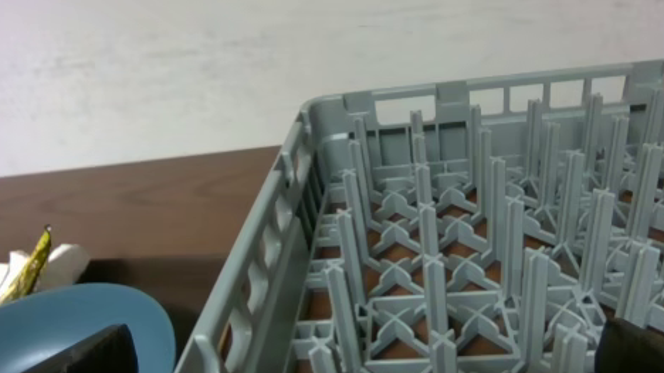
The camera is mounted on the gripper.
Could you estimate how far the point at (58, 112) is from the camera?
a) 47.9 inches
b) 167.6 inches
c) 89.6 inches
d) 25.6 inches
d)
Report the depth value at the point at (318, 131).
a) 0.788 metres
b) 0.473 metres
b)
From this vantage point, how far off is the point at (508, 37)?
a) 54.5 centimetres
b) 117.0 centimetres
a)
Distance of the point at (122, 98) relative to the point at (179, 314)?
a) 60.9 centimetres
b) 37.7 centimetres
b)
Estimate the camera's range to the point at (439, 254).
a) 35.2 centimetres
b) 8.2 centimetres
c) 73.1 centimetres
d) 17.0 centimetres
a)
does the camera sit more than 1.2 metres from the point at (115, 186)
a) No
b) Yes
a)
